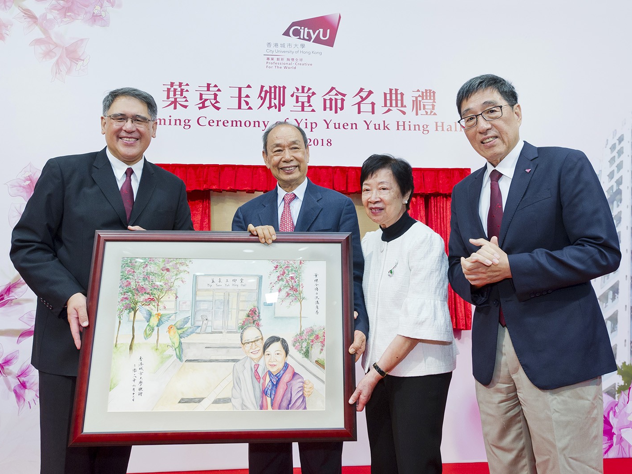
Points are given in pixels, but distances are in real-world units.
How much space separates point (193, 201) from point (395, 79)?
1.68 metres

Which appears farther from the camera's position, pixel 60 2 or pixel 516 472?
pixel 60 2

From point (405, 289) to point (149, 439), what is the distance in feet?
3.25

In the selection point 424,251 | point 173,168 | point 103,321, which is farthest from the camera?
point 173,168

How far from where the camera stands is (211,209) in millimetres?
3082

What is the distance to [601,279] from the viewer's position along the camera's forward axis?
3265mm

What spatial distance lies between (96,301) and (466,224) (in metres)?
1.34

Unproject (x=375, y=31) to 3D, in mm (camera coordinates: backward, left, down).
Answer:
(-3297, -429, -1488)

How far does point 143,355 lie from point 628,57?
393 cm

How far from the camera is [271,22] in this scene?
323 cm

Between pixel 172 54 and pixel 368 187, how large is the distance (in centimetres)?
209

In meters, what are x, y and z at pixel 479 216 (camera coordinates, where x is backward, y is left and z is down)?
(-1.73, -0.62, -0.08)

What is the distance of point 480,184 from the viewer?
1788 mm

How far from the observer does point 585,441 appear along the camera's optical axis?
1497 millimetres

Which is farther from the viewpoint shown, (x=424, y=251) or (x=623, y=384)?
(x=623, y=384)

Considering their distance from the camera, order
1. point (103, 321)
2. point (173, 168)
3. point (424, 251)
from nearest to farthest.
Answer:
point (103, 321) → point (424, 251) → point (173, 168)

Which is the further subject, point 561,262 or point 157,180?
point 157,180

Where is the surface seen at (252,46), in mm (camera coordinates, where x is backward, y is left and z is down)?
(-3197, 451, -1350)

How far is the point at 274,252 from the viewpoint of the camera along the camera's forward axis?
1.52 m

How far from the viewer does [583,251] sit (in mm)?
1479

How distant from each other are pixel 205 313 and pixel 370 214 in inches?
30.0

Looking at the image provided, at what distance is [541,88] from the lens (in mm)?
3395

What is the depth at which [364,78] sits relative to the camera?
326 centimetres
